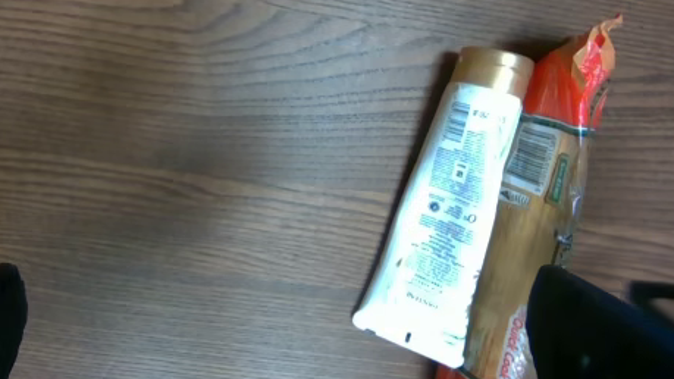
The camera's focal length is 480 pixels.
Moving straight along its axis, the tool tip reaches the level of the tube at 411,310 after 16.8 centimetres.
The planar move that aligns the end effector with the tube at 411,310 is 9.8 centimetres to the right and 18.8 centimetres down.
